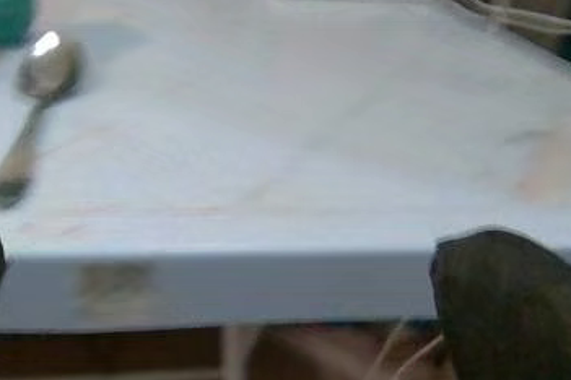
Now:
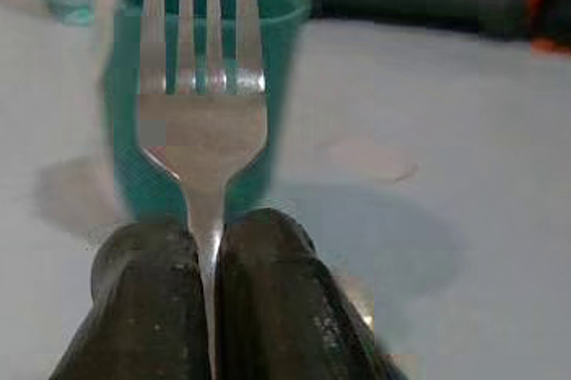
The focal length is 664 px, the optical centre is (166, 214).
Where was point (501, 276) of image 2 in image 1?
[164, 42]
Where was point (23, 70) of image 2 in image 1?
out of view
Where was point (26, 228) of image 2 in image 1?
out of view
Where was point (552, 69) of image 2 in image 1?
out of view
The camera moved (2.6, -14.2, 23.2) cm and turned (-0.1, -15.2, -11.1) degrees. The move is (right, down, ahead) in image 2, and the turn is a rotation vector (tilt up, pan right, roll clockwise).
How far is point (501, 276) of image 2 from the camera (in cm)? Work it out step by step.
Match in image 1: (164, 42)
Lens distortion: small
With the camera's turn undone = (164, 42) rotated by (0.1, 15.2, 11.1) degrees = (379, 54)
Disparity in y = 54 - 276 = -222 px
Pixels from centre = 54 - 214 = -160 px
Depth = (focal length × move down - pixels from centre × move ahead) / disparity = (664 × (-14.2) - (-160) × 23.2) / (-222) = (-9428.8 - (-3712)) / (-222) = -5716.8 / (-222) = 25.8 cm
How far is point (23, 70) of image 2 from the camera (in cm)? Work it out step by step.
Match in image 1: out of view, so can't triangulate
Depth by eye ≈ 42.6 cm
